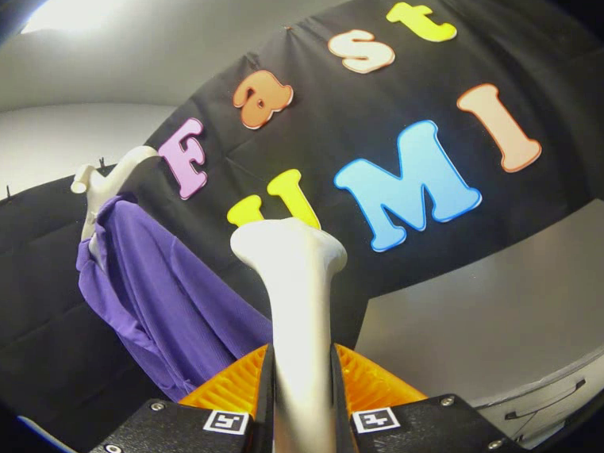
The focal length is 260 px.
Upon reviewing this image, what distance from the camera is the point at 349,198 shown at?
73.7 cm

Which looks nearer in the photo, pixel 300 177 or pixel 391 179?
pixel 391 179

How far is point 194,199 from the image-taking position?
0.938 metres

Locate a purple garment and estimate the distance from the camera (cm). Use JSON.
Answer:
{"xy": [164, 297], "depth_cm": 31.9}

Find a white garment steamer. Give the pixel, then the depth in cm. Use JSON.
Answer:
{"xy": [298, 312], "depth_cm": 13.0}

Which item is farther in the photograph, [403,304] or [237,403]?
[403,304]

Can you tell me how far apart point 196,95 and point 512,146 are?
1.141m

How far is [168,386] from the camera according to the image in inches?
15.42

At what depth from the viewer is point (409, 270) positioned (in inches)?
27.35

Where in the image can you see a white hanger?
(109,182)

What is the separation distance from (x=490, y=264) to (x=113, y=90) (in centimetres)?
292.2

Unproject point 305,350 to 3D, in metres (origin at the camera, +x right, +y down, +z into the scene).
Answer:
(0.002, 0.070, 0.116)

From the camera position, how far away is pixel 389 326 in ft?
1.207

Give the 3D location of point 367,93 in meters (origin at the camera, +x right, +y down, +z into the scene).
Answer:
(0.194, -0.459, 0.667)

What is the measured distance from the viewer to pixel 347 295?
0.773 meters

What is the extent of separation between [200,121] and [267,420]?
106.1 centimetres

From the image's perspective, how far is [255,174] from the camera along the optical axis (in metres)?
0.841

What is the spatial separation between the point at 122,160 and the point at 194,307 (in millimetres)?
307

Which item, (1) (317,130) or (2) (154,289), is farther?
(1) (317,130)

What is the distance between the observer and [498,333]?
21.4 cm
